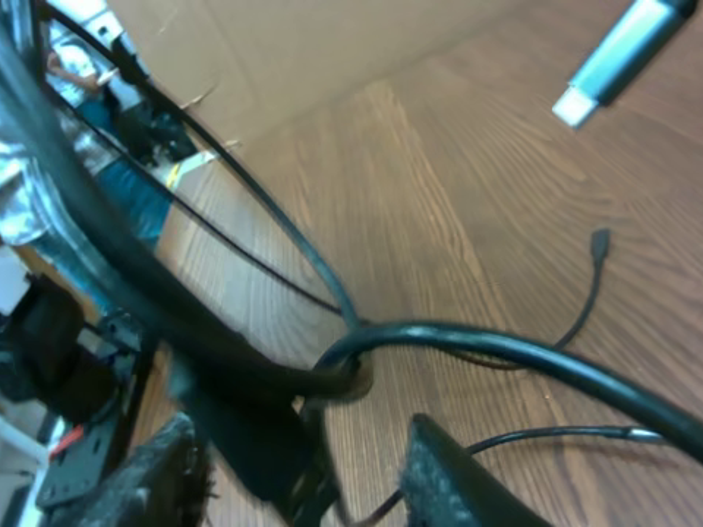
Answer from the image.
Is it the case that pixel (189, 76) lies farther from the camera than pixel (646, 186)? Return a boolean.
True
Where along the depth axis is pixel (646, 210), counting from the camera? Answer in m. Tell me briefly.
Its depth is about 0.413 m.
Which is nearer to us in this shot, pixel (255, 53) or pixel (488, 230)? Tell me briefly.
Pixel (488, 230), by the look of it.
